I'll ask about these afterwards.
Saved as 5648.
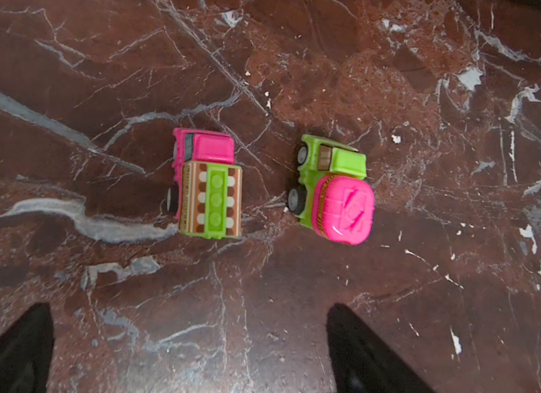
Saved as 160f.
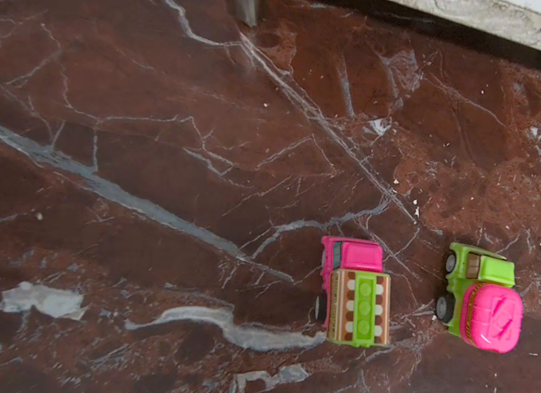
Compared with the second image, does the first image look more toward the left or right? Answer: right
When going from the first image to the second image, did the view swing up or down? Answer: up
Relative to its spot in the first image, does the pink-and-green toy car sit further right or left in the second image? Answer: right
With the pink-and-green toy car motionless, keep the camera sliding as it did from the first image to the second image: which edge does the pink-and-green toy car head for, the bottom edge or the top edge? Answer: the bottom edge
